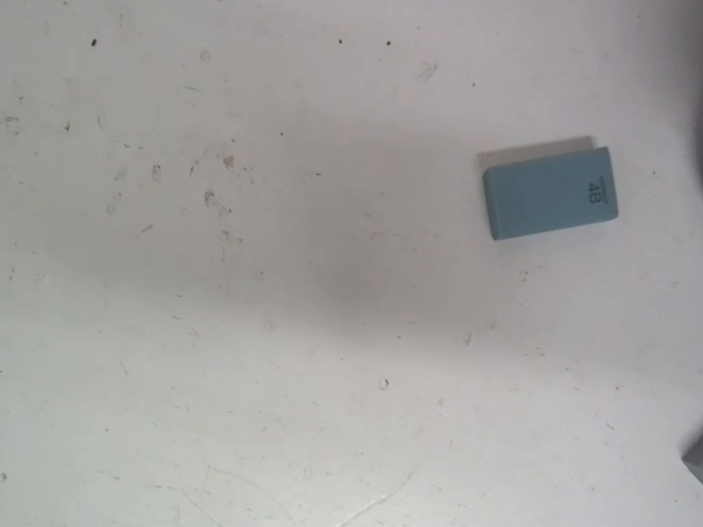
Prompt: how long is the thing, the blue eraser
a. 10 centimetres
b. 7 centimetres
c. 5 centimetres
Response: c

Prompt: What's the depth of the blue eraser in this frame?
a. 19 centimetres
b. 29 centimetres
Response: a

